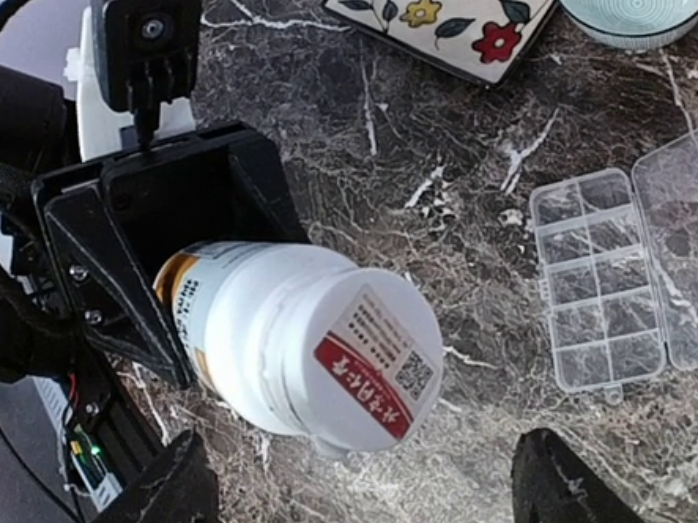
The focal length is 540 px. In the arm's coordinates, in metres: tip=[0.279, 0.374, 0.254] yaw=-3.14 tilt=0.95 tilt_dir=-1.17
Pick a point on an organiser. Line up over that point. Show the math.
Organiser: pixel (653, 271)
Going straight down, the gripper lands at: (387, 455)
Offset right in the picture ~ 0.067 m
Offset up in the picture ~ 0.077 m
Picture right, in the arm's axes = (cos(yaw), sin(yaw)) = (cos(-3.14), sin(-3.14)) = (-1.000, -0.002)
Picture up, in the arm's axes = (-sin(yaw), cos(yaw)) = (0.002, -1.000)
Move = offset right * picture right + offset up * picture up = 0.067 * (-1.000, -0.002) + 0.077 * (0.002, -1.000) = (-0.067, -0.077) m
Target = tip + move = (0.279, 0.374) + (-0.067, -0.077) = (0.212, 0.297) m
Distance to move = sqrt((-0.067)**2 + (-0.077)**2) = 0.102 m
Lined up already (within 0.02 m)? 0.102 >= 0.02, so no
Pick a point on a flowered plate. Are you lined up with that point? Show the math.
Flowered plate: pixel (470, 10)
Going straight down, the gripper lands at: (387, 455)
Offset right in the picture ~ -0.028 m (as if seen from straight overhead; perspective puts the point's pixel right of the landing spot)
Offset up in the picture ~ 0.299 m
Picture right, in the arm's axes = (cos(yaw), sin(yaw)) = (cos(-3.14), sin(-3.14)) = (-1.000, -0.002)
Picture up, in the arm's axes = (-sin(yaw), cos(yaw)) = (0.002, -1.000)
Move = offset right * picture right + offset up * picture up = -0.028 * (-1.000, -0.002) + 0.299 * (0.002, -1.000) = (0.029, -0.299) m
Target = tip + move = (0.279, 0.374) + (0.029, -0.299) = (0.308, 0.075) m
Distance to move = sqrt(0.029**2 + (-0.299)**2) = 0.300 m
Lined up (within 0.02 m)? 0.300 >= 0.02, so no
